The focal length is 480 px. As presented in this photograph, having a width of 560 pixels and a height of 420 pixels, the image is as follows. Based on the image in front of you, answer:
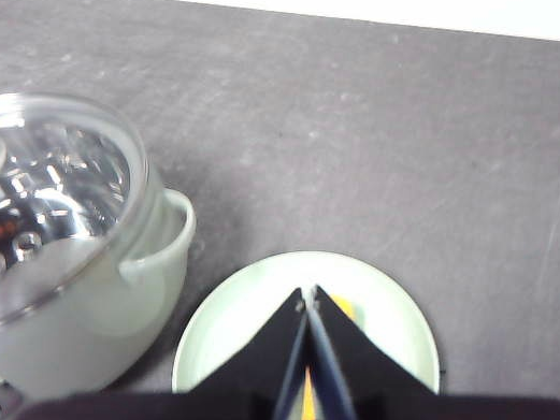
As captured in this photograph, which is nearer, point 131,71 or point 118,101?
point 118,101

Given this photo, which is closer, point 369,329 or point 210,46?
point 369,329

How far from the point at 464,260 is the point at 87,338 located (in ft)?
1.066

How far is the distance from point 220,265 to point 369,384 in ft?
1.311

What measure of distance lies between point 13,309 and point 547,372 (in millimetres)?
380

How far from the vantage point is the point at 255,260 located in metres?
0.473

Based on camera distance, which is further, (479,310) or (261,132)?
(261,132)

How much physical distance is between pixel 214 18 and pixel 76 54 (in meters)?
0.219

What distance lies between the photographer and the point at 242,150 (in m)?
0.582

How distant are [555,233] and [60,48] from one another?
0.735 m

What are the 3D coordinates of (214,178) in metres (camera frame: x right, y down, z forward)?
(-0.074, -0.035, 0.554)

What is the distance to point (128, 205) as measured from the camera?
34.5 centimetres

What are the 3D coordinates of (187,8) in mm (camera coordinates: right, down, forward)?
(-156, -343, 833)

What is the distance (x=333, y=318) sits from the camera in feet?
0.356

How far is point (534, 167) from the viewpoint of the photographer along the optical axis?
515 millimetres

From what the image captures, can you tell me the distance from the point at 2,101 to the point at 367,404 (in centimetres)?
44.5

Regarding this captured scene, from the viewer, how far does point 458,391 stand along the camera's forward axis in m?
0.371

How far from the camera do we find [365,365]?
3.44 inches

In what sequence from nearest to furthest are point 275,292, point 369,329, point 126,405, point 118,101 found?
point 126,405 → point 369,329 → point 275,292 → point 118,101

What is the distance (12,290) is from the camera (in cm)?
44.1

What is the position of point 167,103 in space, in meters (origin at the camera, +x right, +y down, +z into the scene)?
(-0.150, -0.142, 0.658)

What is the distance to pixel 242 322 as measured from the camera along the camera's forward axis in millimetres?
424

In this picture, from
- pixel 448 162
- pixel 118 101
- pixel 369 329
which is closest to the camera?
pixel 369 329
